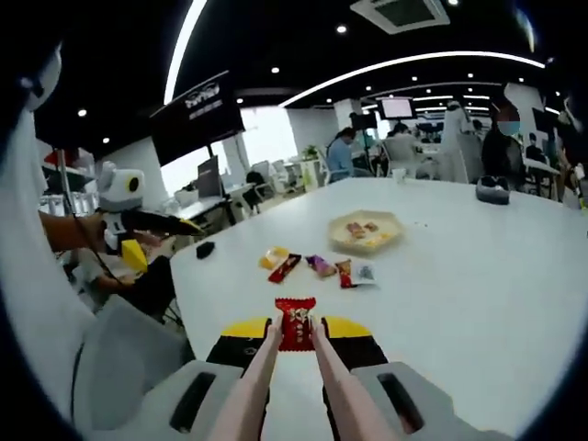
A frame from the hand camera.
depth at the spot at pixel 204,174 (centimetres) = 106
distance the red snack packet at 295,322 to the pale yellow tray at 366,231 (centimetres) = 43
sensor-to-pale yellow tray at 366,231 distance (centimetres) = 50
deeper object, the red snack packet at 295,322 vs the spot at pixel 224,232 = spot at pixel 224,232
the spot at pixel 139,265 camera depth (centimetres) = 16
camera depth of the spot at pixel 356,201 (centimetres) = 78
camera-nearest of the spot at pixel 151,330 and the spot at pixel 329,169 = spot at pixel 151,330
